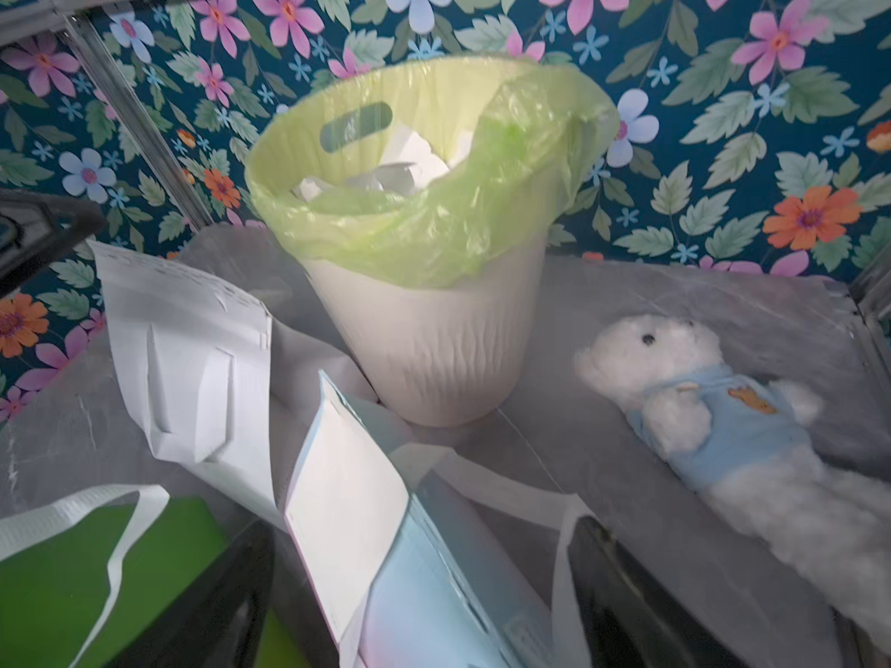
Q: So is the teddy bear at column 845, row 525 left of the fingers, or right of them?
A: right
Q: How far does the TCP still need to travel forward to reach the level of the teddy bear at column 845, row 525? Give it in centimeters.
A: 10.5 cm
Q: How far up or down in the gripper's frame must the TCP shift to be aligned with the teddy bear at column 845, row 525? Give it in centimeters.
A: down: 13.4 cm
